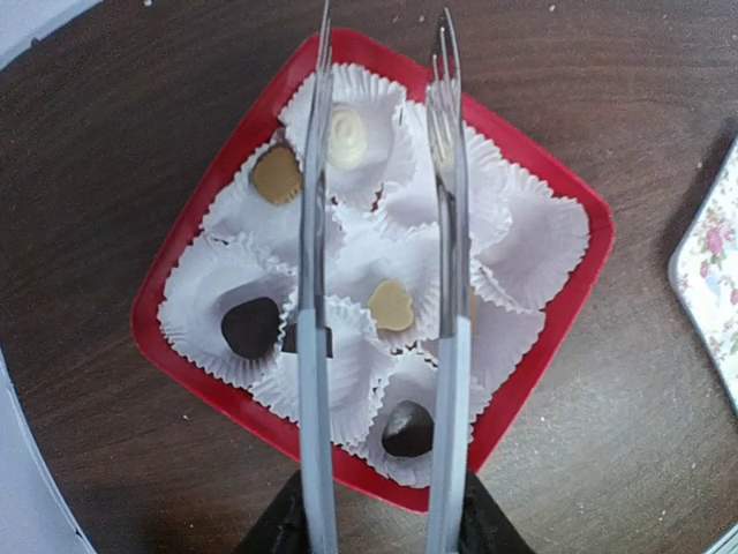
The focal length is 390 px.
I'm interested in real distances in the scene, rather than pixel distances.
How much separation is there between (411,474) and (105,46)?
1.195 feet

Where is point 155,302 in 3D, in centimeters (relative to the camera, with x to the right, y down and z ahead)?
(-11.7, 0.7, 18.0)

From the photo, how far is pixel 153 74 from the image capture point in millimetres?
207

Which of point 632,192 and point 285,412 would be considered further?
point 632,192

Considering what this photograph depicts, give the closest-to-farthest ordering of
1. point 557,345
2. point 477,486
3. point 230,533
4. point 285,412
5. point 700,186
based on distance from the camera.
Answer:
1. point 477,486
2. point 557,345
3. point 285,412
4. point 230,533
5. point 700,186

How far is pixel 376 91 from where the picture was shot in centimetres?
19.5

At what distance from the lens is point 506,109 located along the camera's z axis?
0.227 metres

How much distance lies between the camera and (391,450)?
0.206 meters

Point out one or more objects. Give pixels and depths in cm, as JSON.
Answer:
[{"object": "tan chocolate", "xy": [389, 307], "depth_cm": 20.5}, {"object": "red box", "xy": [236, 405], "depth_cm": 17.4}, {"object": "brown table", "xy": [600, 485], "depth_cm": 24.0}]

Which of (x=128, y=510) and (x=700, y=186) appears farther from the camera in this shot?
(x=700, y=186)

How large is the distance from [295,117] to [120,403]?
0.692 feet

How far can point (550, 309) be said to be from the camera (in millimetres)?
198

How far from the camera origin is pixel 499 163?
0.641ft

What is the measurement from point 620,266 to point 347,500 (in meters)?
0.243

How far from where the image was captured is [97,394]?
0.687 feet

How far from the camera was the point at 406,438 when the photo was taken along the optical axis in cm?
20.5

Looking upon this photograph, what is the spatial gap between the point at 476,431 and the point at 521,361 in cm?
4.4

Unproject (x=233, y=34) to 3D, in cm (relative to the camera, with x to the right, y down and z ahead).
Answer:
(-9.8, -17.2, 21.1)
